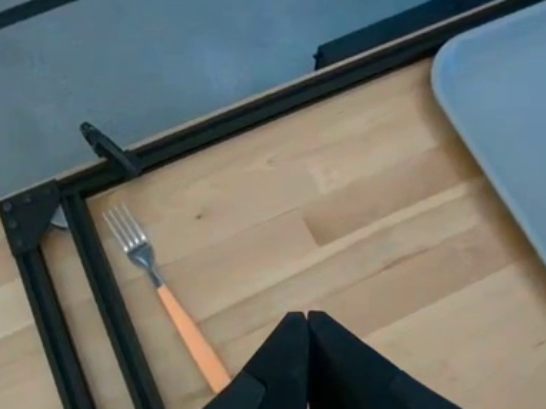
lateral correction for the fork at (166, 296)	left
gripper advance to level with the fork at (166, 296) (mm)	293
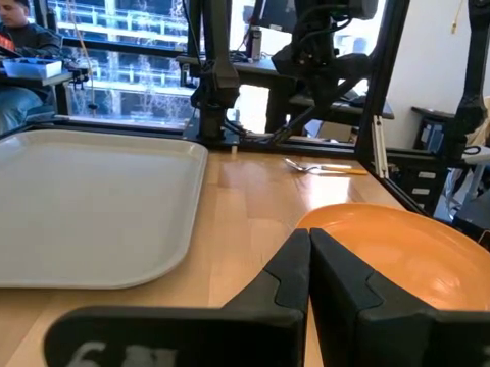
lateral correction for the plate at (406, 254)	right
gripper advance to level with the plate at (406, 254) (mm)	271
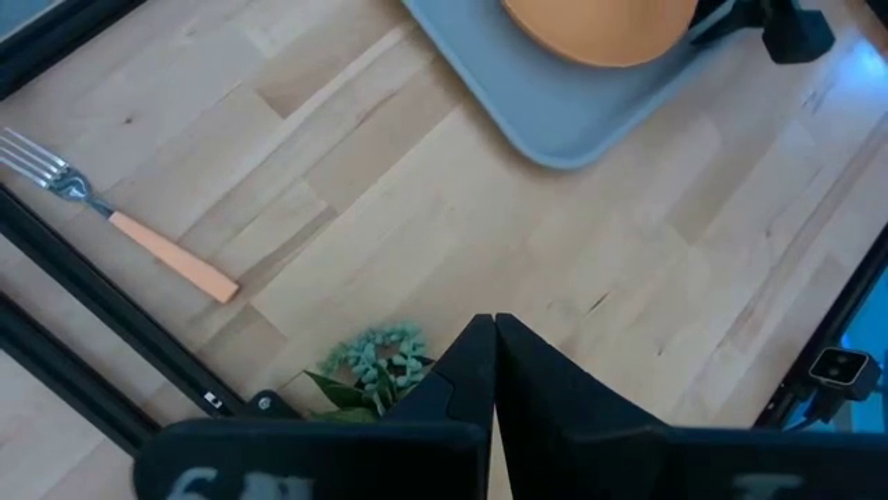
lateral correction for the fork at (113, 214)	left
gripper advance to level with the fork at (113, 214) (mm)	242
